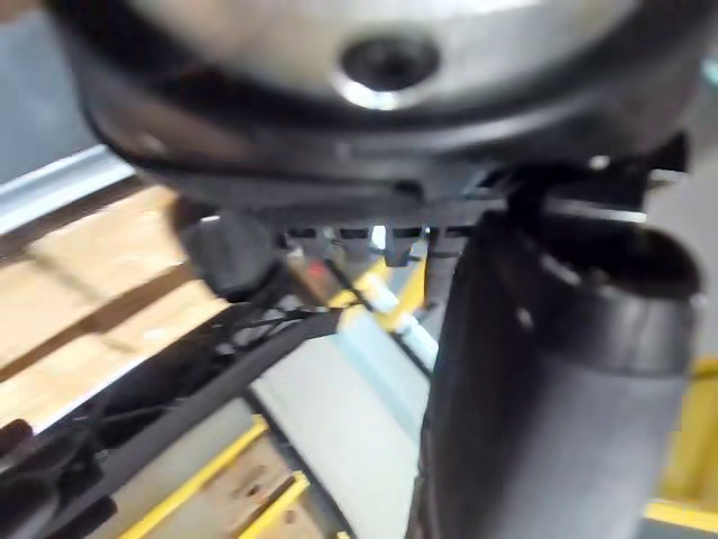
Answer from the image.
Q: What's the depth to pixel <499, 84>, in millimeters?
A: about 43 mm
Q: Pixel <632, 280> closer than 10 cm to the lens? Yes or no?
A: yes
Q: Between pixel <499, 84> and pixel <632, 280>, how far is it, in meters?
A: about 0.03 m
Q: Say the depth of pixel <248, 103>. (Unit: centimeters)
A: about 4 cm
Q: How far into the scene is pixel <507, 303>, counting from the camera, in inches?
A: about 2 in
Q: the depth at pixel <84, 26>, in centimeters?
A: about 4 cm
